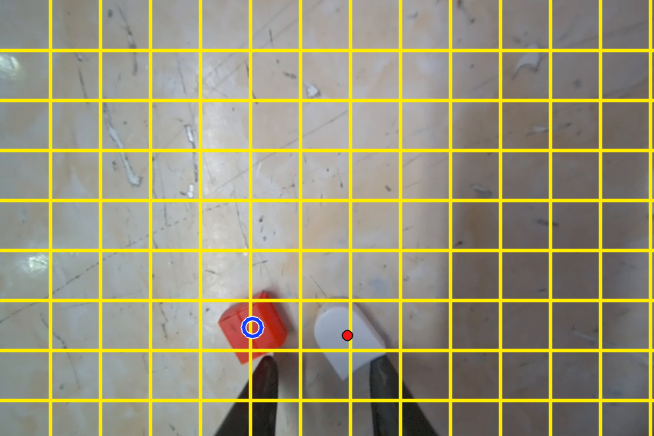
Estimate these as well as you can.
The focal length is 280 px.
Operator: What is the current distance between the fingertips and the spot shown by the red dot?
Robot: It measures 0.6 inches.
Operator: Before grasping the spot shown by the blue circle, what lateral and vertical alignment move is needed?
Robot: Approximately 0.9 inches to the left and 0.7 inches up.
